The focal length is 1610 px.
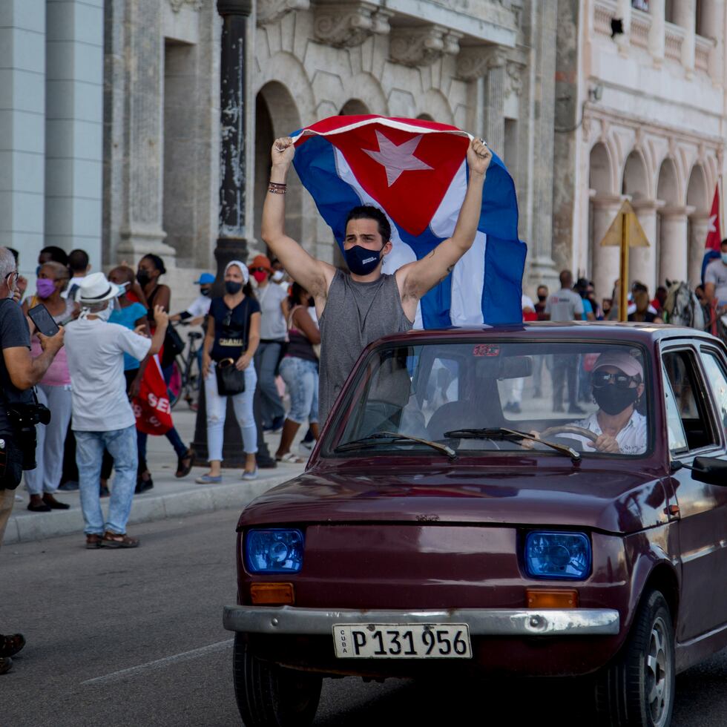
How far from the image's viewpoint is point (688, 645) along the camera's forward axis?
573 cm

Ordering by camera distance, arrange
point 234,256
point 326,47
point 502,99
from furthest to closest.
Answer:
point 502,99, point 326,47, point 234,256

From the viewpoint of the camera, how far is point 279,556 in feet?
17.5

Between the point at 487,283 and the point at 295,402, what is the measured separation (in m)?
7.56

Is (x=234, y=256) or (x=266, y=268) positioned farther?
(x=266, y=268)

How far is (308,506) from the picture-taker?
5281 millimetres

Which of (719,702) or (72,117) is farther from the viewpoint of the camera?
(72,117)

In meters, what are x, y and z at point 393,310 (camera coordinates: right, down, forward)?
(0.13, -0.22, 6.76)

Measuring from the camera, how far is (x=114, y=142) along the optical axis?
21.0 m

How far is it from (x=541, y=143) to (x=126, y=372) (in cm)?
2196

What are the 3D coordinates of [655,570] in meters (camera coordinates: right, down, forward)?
(0.96, 0.68, 5.30)

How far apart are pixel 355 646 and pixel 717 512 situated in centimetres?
173

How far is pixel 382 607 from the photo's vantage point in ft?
16.7

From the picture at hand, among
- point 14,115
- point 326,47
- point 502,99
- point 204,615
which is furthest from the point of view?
point 502,99

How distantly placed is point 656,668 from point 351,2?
2198cm

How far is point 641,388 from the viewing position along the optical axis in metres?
6.01

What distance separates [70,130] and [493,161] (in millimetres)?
12512

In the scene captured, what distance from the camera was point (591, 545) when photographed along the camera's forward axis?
16.4ft

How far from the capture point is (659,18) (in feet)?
130

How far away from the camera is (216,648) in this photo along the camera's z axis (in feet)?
24.0

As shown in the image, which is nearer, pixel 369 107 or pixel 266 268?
pixel 266 268

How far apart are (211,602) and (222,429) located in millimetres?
5466

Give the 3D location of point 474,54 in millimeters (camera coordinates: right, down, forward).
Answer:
(2131, -5936, 30984)
